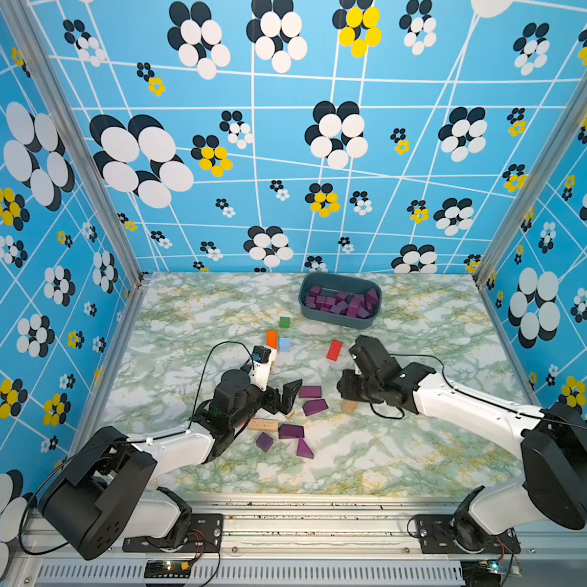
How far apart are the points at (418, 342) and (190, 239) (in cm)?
77.9
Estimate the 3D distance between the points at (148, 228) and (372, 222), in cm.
69.3
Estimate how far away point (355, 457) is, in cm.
85.7
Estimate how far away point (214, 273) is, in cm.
125.2
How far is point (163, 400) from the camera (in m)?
0.95
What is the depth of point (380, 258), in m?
1.23
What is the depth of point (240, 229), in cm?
113.3
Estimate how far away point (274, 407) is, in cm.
77.6
